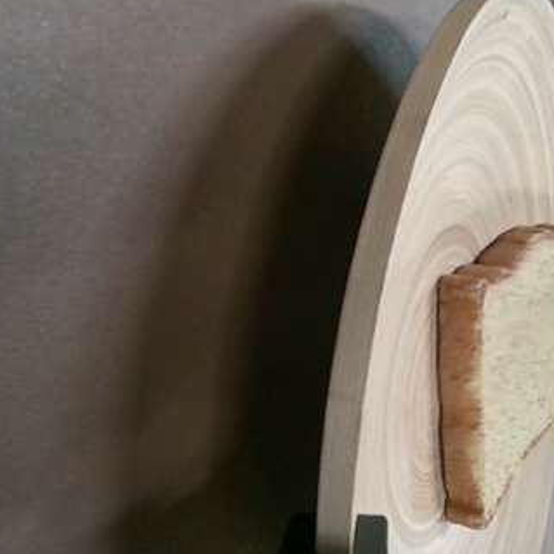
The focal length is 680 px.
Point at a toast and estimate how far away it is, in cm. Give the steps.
Pixel: (513, 360)
Edge pixels: (511, 230), (511, 480)
Size in the image = 480 - 230 = 250 px
Real size ≈ 11.2 cm
Distance = focal length * real size / size in the image = 680 * 11.2 / 250 = 30.5 cm
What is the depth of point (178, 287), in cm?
14.9
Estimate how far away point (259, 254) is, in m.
0.177
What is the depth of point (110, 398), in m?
0.133
